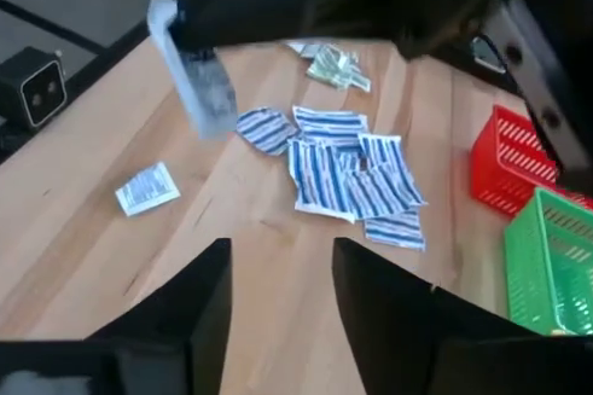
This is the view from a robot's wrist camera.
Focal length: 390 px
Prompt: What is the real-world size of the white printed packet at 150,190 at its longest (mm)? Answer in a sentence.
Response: It comes to about 46 mm.

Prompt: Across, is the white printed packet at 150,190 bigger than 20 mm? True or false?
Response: true

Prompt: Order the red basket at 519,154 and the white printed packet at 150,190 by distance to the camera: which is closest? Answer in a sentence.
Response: The white printed packet is closer to the camera.

